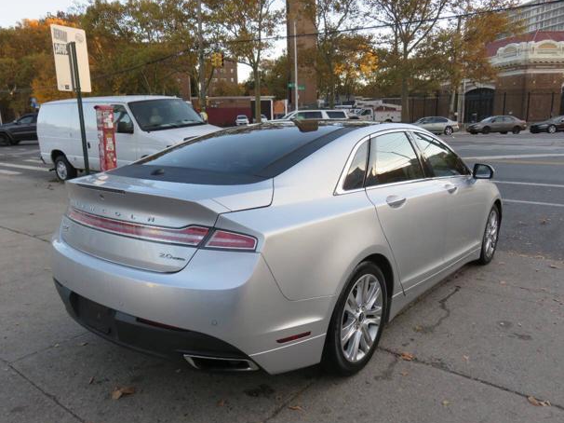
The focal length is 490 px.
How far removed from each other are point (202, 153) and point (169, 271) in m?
1.26

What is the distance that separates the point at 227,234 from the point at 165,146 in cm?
763

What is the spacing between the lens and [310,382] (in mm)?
2984

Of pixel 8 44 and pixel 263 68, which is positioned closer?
pixel 263 68

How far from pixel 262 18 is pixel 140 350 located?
3583 centimetres

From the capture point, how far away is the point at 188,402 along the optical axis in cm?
280

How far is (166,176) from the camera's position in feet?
9.71

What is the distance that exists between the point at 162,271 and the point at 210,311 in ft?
1.13

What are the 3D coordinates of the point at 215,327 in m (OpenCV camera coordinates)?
(-0.32, 0.55, 2.34)

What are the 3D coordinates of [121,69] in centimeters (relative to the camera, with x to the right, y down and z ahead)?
(-1381, -1221, 4217)

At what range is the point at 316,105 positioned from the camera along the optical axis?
60.2 meters

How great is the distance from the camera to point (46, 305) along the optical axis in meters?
4.25

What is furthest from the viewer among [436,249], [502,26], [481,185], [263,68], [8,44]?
[8,44]

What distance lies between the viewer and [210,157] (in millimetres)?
3338

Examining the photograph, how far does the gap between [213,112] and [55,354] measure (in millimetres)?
66339

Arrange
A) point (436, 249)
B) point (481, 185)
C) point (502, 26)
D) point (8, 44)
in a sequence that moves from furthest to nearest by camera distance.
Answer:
point (8, 44)
point (502, 26)
point (481, 185)
point (436, 249)

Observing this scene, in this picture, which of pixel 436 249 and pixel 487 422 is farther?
pixel 436 249

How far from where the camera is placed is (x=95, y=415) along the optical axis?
2697 millimetres

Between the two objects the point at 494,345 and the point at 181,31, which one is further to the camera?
the point at 181,31

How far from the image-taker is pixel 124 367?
3193mm

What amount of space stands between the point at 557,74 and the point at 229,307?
53.5 m

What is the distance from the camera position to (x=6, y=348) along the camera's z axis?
348 centimetres

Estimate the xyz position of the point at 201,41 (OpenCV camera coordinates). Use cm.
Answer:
(-475, -1002, 2892)
